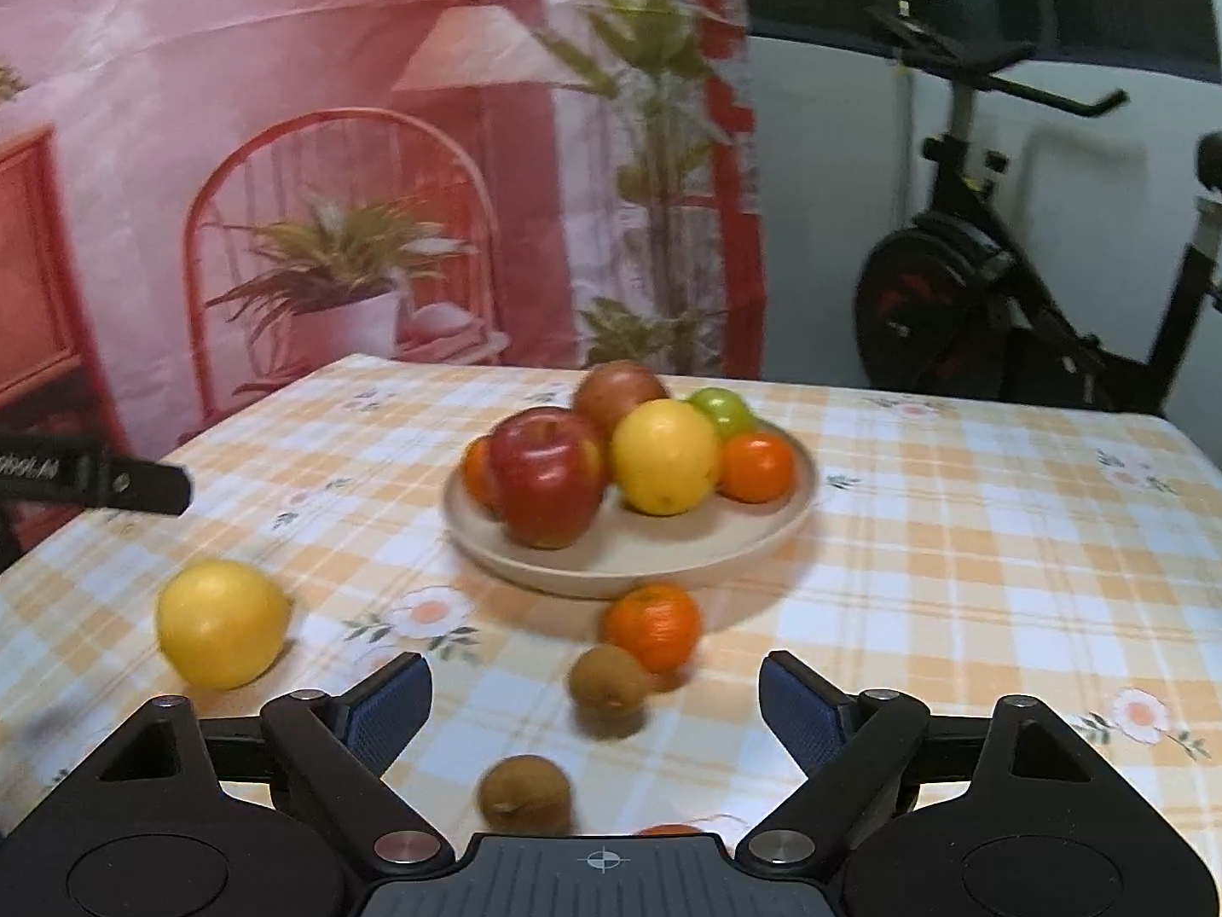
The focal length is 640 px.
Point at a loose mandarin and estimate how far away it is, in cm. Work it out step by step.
Position in the image: (653, 625)
Edges: (619, 598), (694, 651)
Span in the image = sqrt((694 - 619)^2 + (651 - 598)^2) = 92 px
Real span ≈ 3.4 cm
Distance = focal length * real span / span in the image = 640 * 3.4 / 92 = 23.7 cm
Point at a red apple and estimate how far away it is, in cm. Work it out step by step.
Position in the image: (547, 474)
Edges: (541, 408), (556, 548)
Span in the image = sqrt((556 - 541)^2 + (548 - 408)^2) = 141 px
Real span ≈ 6.8 cm
Distance = focal length * real span / span in the image = 640 * 6.8 / 141 = 30.9 cm
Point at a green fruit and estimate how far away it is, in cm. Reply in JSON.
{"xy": [724, 410], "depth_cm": 34.1}
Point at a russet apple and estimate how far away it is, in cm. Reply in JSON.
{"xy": [622, 393], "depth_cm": 35.3}
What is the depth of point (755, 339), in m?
1.091
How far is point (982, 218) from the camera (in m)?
0.990
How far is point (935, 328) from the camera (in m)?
1.176
